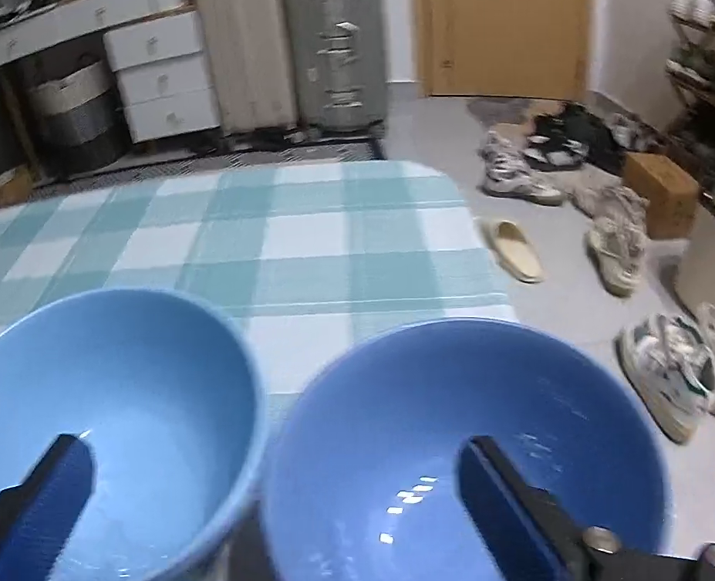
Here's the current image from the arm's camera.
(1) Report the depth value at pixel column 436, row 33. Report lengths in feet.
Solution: approx. 6.4 ft
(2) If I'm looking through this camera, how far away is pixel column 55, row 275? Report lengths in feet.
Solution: approx. 1.4 ft
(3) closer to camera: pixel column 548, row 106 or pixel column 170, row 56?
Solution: pixel column 170, row 56
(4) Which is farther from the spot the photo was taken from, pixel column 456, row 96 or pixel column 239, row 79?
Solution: pixel column 456, row 96
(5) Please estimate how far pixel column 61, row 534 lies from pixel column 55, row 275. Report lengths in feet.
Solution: approx. 1.4 ft
